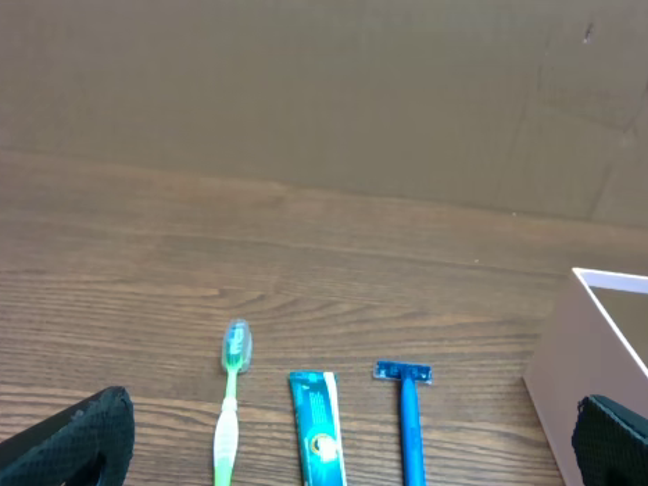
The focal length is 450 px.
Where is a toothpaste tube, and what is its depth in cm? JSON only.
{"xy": [315, 389], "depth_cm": 30.1}
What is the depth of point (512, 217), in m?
0.621
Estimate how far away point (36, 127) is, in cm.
56.1
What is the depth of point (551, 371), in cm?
30.3
